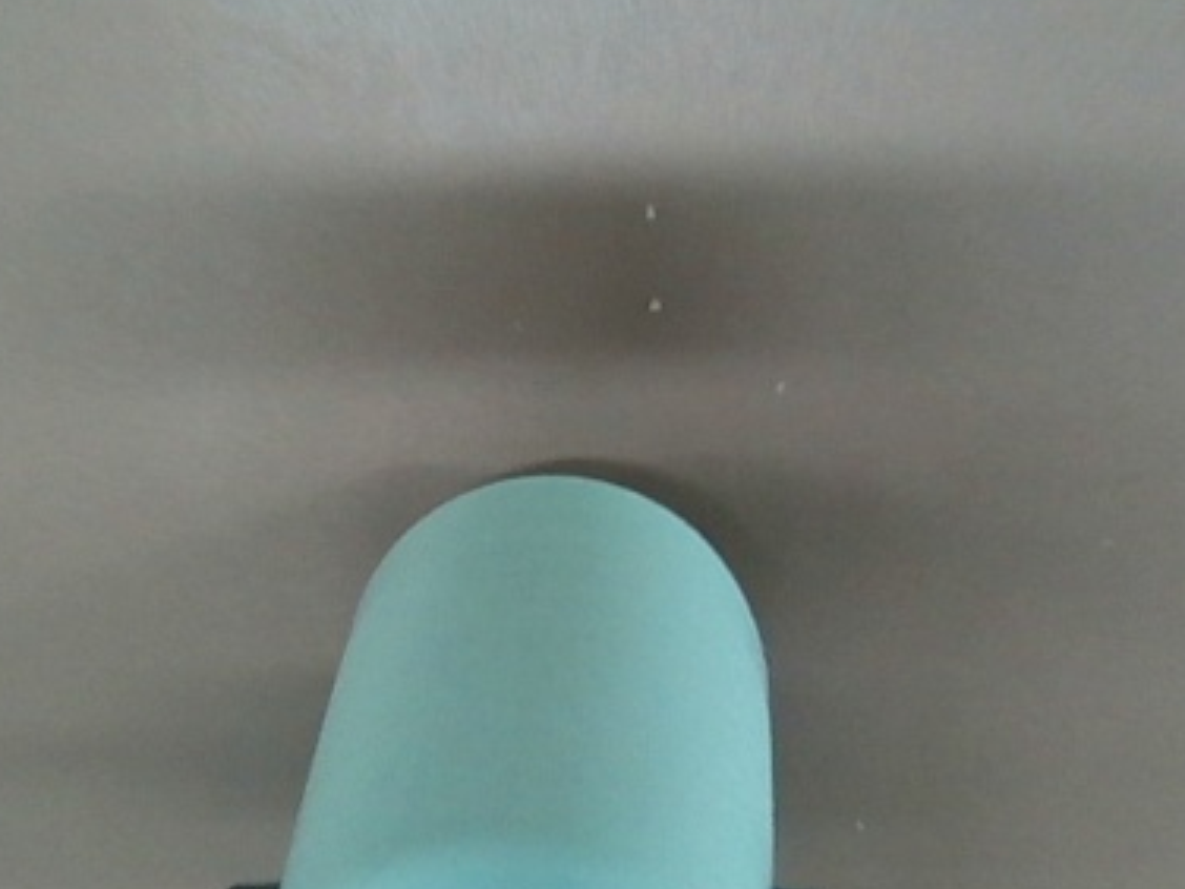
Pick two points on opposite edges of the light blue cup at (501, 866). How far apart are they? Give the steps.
True span ~ 5.5 cm
Opposite edges: (288, 860), (770, 875)
Apparent span = sqrt((770 - 288)**2 + (875 - 860)**2) = 482 px
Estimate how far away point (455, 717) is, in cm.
14.3
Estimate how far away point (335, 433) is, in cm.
20.8
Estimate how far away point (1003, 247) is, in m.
0.196
